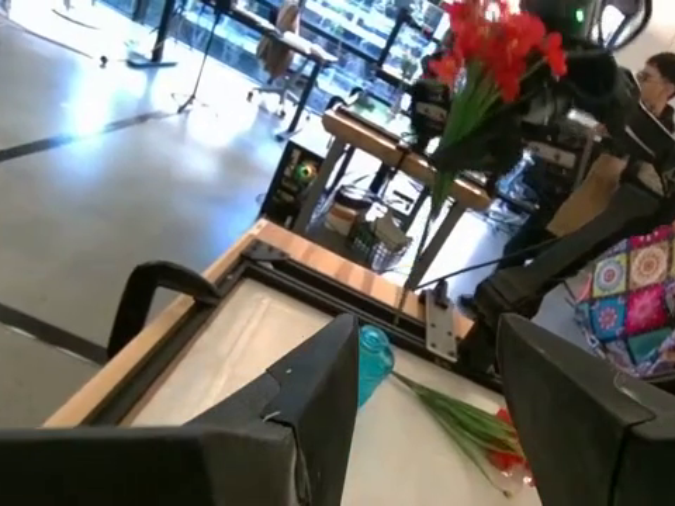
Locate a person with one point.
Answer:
[664,73]

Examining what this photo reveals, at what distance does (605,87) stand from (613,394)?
45.9 centimetres

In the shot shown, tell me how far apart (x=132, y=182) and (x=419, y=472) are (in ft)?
7.904

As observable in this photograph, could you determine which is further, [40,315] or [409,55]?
[409,55]

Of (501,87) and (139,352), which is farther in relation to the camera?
(139,352)

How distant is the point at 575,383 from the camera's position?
67mm

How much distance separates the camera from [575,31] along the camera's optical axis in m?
0.380

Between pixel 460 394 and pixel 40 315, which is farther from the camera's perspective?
pixel 40 315

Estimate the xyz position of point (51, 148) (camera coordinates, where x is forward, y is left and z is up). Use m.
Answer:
(2.443, 1.424, 0.526)

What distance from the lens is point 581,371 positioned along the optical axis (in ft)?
0.230

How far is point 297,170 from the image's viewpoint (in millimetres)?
2554

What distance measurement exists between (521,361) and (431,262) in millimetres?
1930

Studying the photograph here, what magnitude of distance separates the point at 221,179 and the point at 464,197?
171.6 cm

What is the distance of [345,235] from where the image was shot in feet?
7.680

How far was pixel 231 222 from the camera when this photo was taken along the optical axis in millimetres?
2578

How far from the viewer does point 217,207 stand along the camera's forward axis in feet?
8.698

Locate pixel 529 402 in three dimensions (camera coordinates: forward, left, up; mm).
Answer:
(83, -37, -29)

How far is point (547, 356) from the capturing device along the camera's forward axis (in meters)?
0.077
